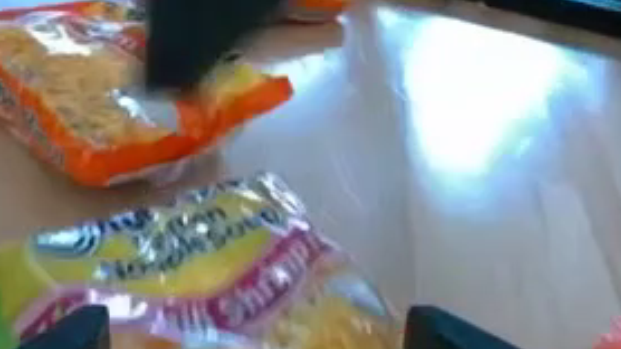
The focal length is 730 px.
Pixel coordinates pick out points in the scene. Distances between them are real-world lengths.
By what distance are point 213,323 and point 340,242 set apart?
0.396ft

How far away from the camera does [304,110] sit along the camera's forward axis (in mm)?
402

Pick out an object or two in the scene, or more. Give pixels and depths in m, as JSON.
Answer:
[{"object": "green-pink noodle packet", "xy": [193, 334], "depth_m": 0.206}]

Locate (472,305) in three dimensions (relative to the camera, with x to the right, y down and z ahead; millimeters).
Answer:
(66, 55, 316)

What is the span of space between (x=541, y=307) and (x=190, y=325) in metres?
0.18

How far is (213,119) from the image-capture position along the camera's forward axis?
1.009 feet

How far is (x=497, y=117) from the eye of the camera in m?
0.45

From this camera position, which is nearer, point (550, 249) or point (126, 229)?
point (126, 229)

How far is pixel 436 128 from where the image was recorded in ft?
1.40

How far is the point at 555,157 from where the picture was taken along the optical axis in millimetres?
433

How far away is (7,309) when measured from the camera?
0.20 m

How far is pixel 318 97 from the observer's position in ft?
1.37

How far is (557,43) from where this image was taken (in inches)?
22.48

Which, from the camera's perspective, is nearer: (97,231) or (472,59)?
(97,231)

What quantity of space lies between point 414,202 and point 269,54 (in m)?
0.14

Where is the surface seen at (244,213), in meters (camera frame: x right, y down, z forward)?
(-0.024, 0.014, 0.256)

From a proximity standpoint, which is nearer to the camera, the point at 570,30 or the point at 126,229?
the point at 126,229

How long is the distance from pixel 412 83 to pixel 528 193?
0.339 feet
